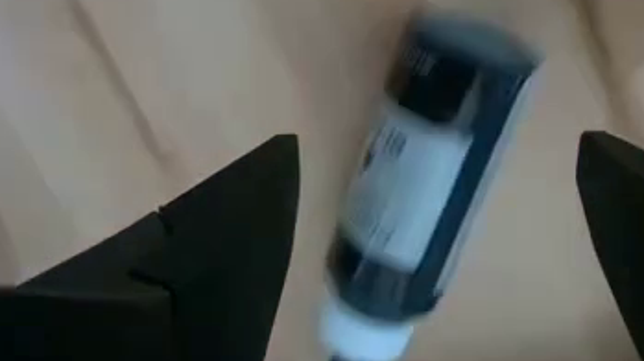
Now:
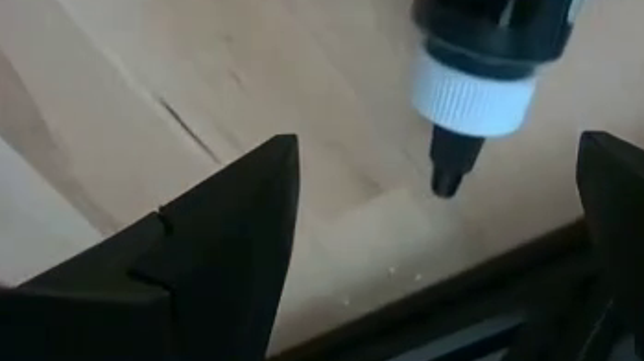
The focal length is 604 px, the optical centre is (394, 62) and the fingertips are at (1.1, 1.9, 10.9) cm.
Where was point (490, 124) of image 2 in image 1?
[374, 359]
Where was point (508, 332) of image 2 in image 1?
out of view
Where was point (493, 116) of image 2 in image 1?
[377, 354]
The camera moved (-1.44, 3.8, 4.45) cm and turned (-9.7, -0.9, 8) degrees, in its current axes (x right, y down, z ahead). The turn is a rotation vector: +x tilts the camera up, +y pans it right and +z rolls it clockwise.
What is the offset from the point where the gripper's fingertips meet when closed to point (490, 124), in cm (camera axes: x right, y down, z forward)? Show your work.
In image 1: (374, 359)
Lens distortion: small
Corrected for the turn = (374, 359) rotated by (9.7, 0.9, -8) degrees = (416, 240)
Disparity in y = 240 - 124 = 116 px
Pixels from centre = 240 - 62 = 178 px
Depth = (focal length * move down - pixels from centre * move ahead) / disparity = (604 * 3.8 - 178 * 4.45) / 116 = (2295.2 - 792.1) / 116 = 1503.1 / 116 = 13.0 cm
Right of the camera = (x - centre x) * depth / focal length = (490 - 394) * 13.0 / 604 = 2.1 cm
Down from the camera = (y - centre y) * depth / focal length = (124 - 62) * 13.0 / 604 = 1.3 cm
From the fingertips = (right, down, depth) - fingertips = (2.1, 1.3, 13.0) - (1.1, 1.9, 10.9) = (1.0, -0.6, 2.1) cm
Between the fingers? no
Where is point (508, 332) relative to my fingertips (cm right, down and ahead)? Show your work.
In image 1: out of view, so can't triangulate
Depth ~ 16.8 cm
Right of the camera = (x - centre x) * depth / focal length = (508 - 394) * 16.8 / 604 = 3.2 cm
Down from the camera = (y - centre y) * depth / focal length = (332 - 62) * 16.8 / 604 = 7.5 cm
From the fingertips = (right, down, depth) - fingertips = (3.2, 7.5, 16.8) - (1.1, 1.9, 10.9) = (2.1, 5.6, 5.9) cm
Between the fingers? no
